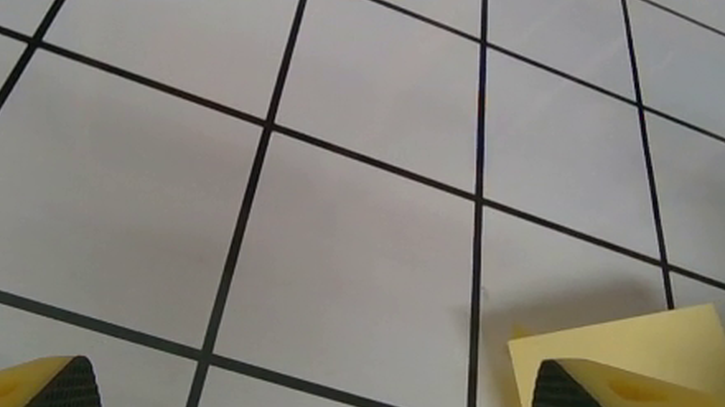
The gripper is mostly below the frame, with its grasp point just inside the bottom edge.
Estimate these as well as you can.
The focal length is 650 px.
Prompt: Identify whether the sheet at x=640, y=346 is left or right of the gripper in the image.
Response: right

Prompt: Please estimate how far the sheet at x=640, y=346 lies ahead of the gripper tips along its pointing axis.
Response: 11.6 cm

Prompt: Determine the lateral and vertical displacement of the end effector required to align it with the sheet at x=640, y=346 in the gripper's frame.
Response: 12.2 cm to the right; 10.1 cm down

